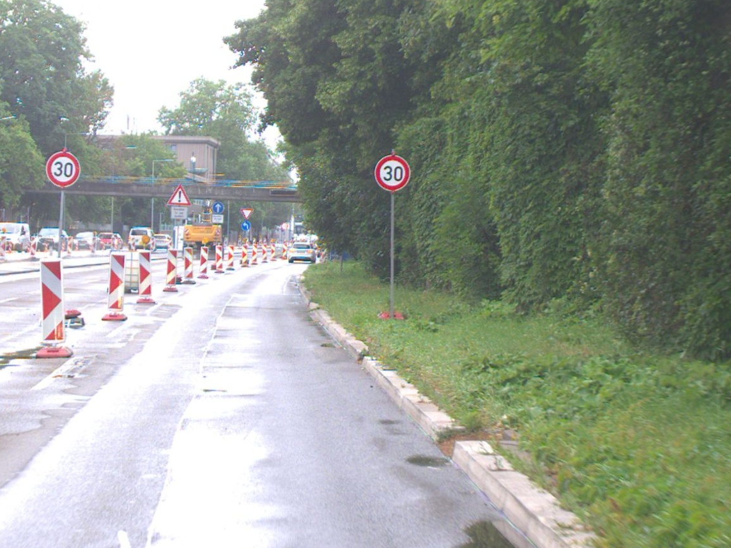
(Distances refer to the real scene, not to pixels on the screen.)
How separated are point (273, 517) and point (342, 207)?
61133 mm

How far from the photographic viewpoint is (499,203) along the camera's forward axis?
135ft

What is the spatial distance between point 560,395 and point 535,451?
3503 mm

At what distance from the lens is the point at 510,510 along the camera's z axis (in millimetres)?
12604

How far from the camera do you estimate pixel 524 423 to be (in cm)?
1660

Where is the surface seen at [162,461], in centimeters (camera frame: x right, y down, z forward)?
(-139, 128, 1498)

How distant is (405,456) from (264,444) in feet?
4.01

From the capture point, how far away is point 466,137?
4987 cm

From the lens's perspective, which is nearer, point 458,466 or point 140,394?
point 458,466

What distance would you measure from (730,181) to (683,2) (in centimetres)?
316

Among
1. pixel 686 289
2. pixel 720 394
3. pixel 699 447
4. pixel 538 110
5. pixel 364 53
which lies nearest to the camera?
pixel 699 447

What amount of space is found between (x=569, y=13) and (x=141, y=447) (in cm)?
832

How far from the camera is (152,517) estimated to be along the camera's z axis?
11.8 meters

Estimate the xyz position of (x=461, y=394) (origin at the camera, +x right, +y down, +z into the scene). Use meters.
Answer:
(0.88, 1.10, 20.22)

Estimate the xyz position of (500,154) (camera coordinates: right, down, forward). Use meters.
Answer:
(2.64, -2.31, 42.90)

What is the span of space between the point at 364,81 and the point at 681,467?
43.5 m

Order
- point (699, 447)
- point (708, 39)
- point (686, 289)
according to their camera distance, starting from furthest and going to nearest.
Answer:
1. point (686, 289)
2. point (708, 39)
3. point (699, 447)

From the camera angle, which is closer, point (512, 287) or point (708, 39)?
point (708, 39)

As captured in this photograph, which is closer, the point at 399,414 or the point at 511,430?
the point at 511,430

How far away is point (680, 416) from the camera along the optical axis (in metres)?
15.4

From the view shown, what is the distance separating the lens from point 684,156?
68.3 ft

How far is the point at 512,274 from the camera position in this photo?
40785 millimetres

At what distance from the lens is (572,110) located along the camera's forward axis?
35.7 meters
